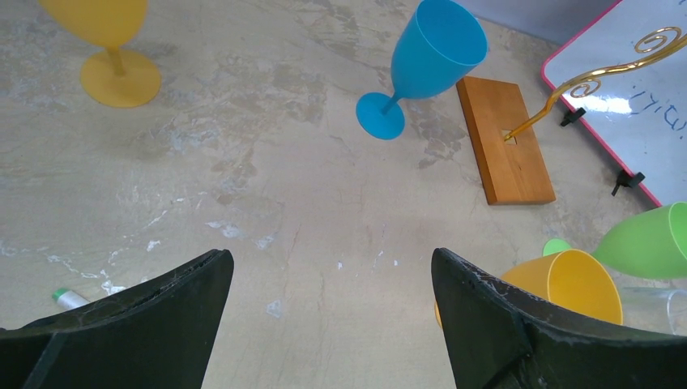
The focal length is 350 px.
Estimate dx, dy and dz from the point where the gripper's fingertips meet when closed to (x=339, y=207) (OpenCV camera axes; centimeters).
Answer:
(-0.3, -1.3, 26.9)

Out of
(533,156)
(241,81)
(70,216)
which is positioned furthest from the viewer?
(533,156)

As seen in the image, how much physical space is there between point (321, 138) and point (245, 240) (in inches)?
6.29

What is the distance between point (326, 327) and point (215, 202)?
0.177 metres

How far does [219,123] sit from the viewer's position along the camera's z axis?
0.399 m

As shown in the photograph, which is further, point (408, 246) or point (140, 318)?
point (408, 246)

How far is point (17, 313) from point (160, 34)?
31.8 cm

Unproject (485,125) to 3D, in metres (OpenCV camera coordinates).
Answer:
(0.209, -0.111, 0.529)

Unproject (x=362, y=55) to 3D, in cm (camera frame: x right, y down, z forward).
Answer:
(2.0, -21.1, 51.5)

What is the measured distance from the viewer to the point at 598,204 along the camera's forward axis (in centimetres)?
59.6

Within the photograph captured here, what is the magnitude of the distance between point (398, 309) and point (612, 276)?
393 millimetres

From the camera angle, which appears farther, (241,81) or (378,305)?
(241,81)

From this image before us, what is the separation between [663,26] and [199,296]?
30.50 inches

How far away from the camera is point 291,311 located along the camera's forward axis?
35.8 centimetres

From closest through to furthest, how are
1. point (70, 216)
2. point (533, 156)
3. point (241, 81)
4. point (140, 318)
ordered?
point (140, 318) < point (70, 216) < point (241, 81) < point (533, 156)

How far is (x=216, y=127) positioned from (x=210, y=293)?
1.021ft

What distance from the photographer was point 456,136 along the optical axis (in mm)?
527

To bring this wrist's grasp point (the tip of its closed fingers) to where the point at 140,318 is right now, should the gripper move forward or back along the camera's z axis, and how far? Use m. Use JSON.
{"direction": "back", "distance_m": 0.066}

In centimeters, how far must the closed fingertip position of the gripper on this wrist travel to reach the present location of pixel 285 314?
23.4

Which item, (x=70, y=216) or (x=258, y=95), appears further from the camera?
(x=258, y=95)

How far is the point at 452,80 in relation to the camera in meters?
0.356

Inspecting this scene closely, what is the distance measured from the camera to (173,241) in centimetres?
34.0

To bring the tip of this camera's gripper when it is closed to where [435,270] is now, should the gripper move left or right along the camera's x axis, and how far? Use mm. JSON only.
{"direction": "right", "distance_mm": 43}

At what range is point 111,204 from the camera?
1.087ft

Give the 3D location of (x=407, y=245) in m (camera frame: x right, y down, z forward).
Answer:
(0.072, 0.060, 0.433)

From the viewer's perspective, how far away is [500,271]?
0.473 metres

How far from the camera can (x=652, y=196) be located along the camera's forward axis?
0.605 metres
